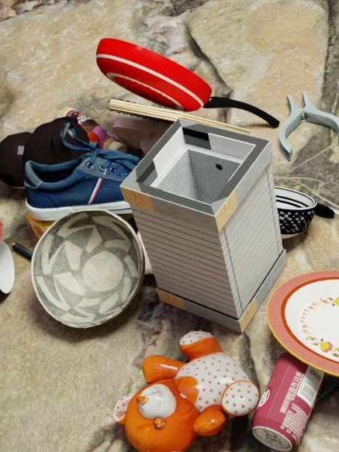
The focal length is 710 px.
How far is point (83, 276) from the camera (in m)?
1.046
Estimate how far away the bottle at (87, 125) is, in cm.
134.9
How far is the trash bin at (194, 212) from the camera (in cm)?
99.3
